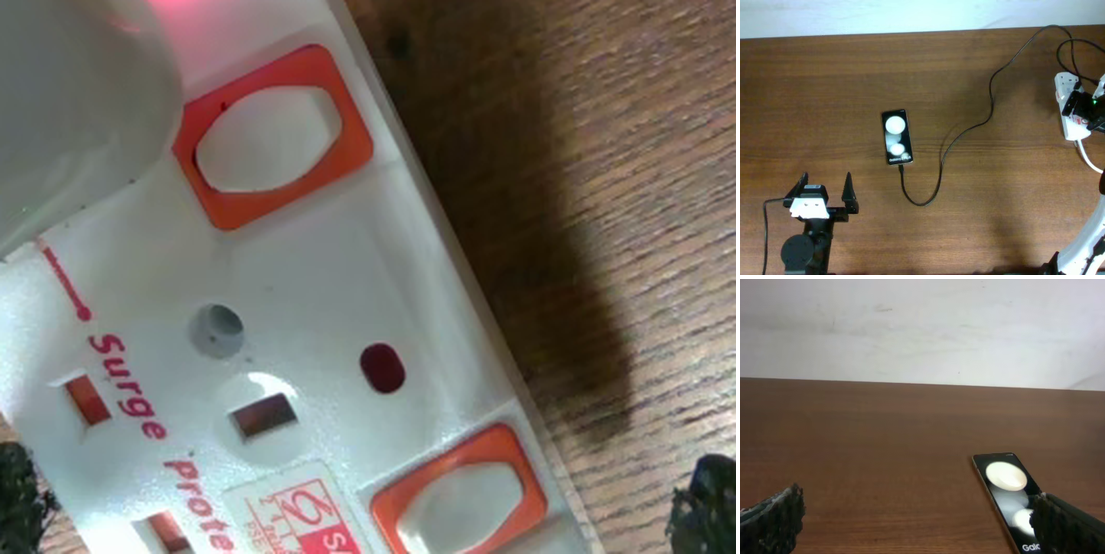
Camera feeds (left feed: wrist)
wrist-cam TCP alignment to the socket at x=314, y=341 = 6 millimetres left, 24 millimetres up
